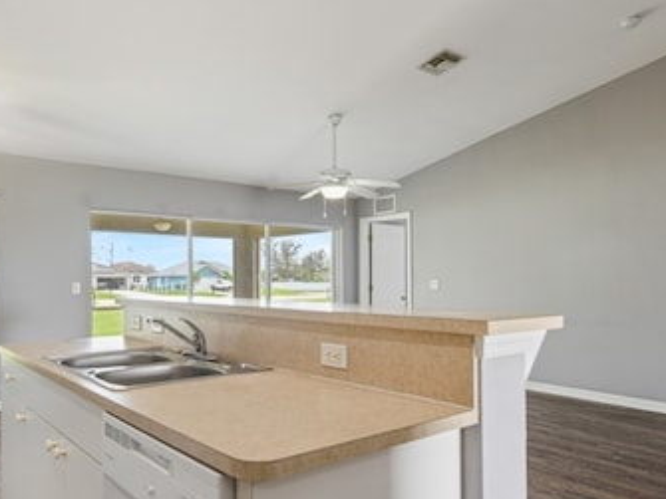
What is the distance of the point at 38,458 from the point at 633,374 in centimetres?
505

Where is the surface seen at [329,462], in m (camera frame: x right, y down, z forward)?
(-0.01, 0.42, 1.08)

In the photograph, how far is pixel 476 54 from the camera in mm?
4456

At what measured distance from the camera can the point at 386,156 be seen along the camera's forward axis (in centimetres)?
672

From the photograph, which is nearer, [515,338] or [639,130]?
[515,338]

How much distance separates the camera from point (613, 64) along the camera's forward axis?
512cm

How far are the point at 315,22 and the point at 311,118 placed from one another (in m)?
1.61

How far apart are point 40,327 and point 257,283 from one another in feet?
9.61

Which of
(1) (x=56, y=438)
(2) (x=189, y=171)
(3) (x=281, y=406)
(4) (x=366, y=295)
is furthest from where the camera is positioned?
(4) (x=366, y=295)

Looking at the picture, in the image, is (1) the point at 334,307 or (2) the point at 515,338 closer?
(2) the point at 515,338

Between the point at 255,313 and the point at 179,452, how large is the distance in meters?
0.94

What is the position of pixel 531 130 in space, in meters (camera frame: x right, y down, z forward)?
(2.12, -1.28, 6.12)

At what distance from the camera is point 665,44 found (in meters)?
4.89

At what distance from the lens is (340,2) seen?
3.41m

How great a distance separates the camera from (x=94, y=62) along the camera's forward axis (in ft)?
11.7

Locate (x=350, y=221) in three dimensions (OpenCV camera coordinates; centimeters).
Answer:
(24, -41, 834)

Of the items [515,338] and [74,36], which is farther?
[74,36]

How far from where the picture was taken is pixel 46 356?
85.7 inches

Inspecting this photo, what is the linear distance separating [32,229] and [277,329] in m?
4.26

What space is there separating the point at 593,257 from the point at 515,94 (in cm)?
176

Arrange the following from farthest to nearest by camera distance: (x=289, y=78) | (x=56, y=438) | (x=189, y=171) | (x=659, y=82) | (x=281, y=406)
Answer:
(x=189, y=171) → (x=659, y=82) → (x=289, y=78) → (x=56, y=438) → (x=281, y=406)

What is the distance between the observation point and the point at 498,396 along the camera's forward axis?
4.74 ft

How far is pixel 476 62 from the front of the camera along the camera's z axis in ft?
15.1
